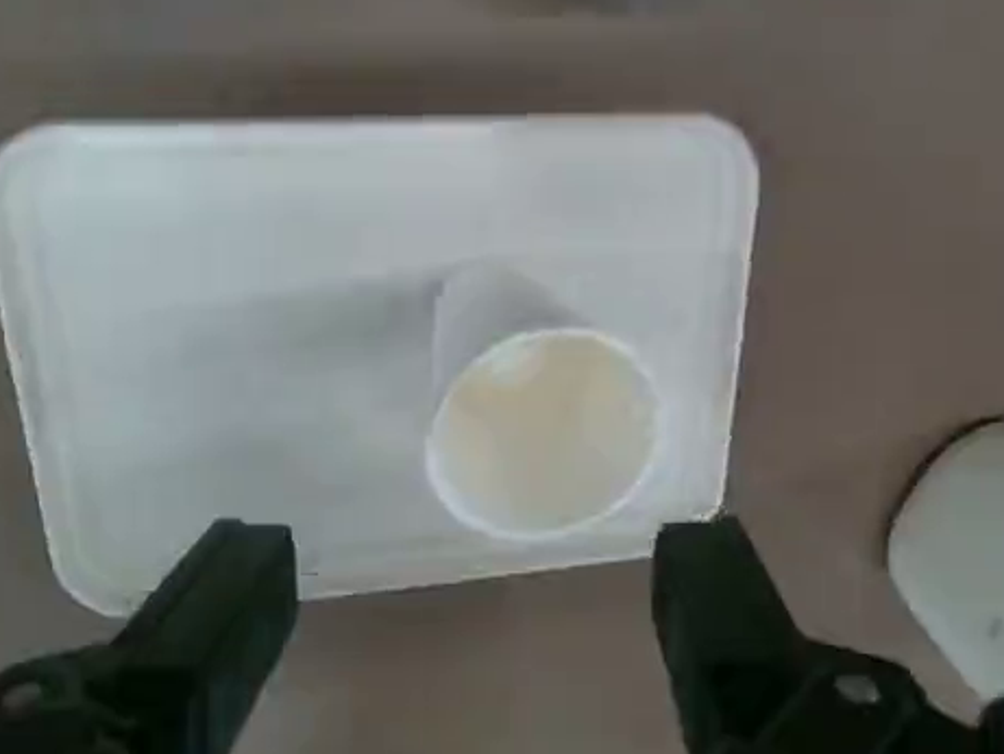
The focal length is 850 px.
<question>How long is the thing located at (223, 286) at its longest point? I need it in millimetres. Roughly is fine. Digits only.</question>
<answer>307</answer>
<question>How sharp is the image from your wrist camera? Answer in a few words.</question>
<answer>Somewhat blurry and soft</answer>
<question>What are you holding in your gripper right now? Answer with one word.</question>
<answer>Nothing</answer>
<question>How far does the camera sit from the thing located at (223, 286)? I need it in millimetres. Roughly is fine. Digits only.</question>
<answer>335</answer>
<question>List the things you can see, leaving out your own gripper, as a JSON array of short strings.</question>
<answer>["white tray", "white cup", "pale yellowish contents in the cup", "partly visible white object at the right edge", "brownish surface"]</answer>
